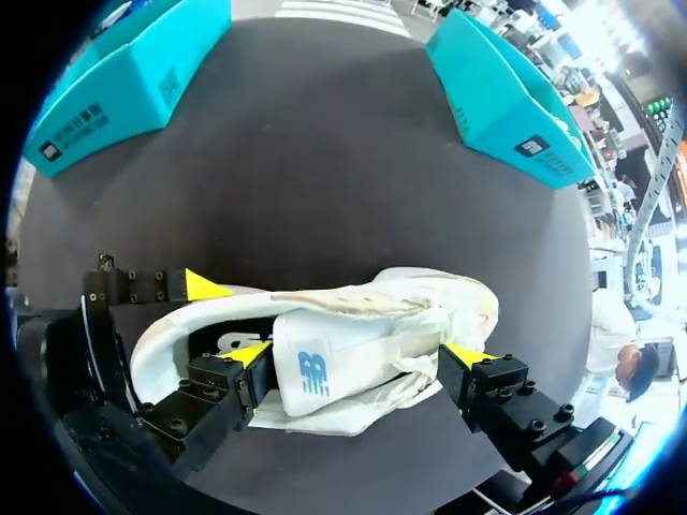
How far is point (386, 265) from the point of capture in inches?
8.75

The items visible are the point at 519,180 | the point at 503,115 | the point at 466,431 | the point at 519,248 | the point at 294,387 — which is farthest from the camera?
the point at 519,180

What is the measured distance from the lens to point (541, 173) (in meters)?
0.321

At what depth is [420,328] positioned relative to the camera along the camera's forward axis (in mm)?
118

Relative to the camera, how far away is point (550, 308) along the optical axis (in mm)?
323

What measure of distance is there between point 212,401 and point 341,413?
0.068 meters

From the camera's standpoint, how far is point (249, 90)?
0.635ft

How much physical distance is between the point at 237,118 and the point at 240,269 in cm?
17.1

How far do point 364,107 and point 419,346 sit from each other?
0.271 m

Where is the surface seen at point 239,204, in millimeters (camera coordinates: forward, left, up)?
(185, 110, 56)

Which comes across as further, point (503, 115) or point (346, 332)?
point (503, 115)

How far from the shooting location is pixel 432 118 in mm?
268

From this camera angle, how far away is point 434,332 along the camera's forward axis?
0.121 m

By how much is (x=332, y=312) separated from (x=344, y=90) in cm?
28.0

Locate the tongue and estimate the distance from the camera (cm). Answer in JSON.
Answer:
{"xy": [312, 371], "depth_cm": 9.4}

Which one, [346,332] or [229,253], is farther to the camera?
[229,253]

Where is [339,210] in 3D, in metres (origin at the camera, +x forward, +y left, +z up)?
(0.213, 0.018, 0.051)

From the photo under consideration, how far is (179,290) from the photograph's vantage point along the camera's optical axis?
0.105 m
